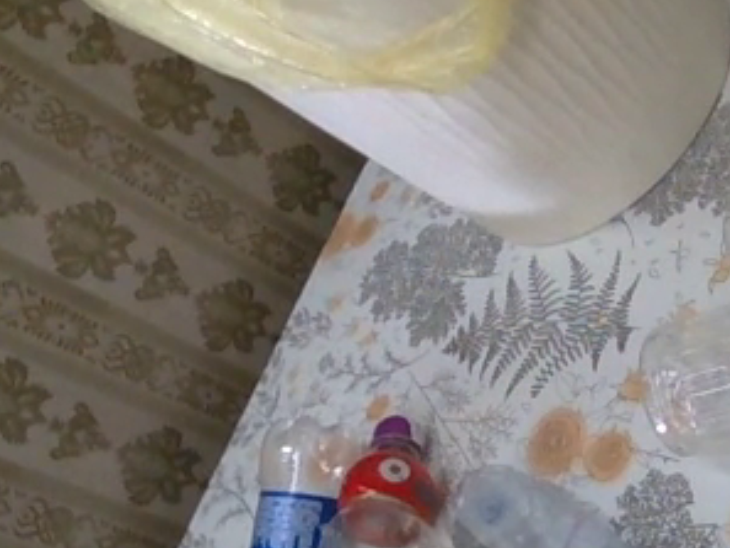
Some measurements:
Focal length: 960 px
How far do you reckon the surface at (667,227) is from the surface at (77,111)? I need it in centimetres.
My estimate is 49.5 cm.
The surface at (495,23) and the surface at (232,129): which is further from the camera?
the surface at (232,129)
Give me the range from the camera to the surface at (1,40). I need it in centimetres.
That's 78.0 cm.
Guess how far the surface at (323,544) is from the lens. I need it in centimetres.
The depth is 53.8 cm.
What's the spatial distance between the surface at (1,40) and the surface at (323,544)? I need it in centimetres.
Roughly 47.4 cm.
